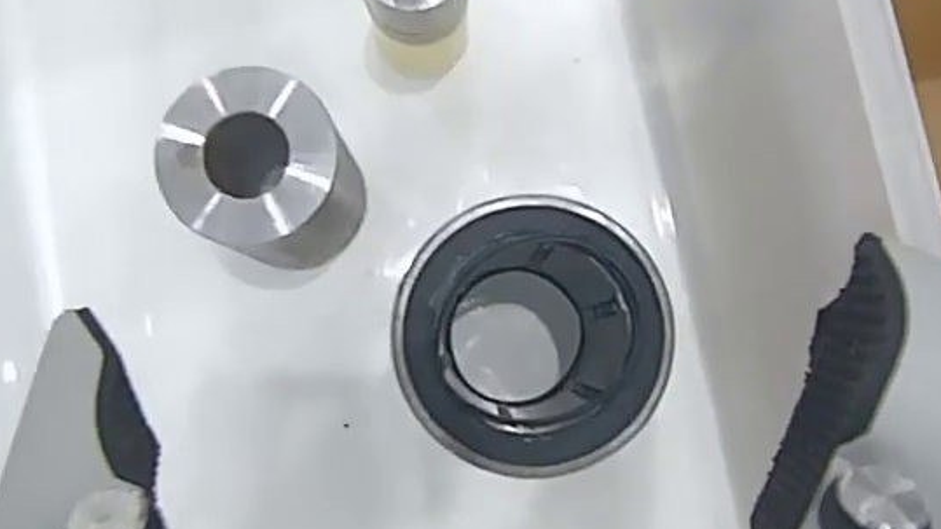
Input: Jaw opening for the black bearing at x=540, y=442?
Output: 5.0 cm
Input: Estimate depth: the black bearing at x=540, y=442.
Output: 14.9 cm
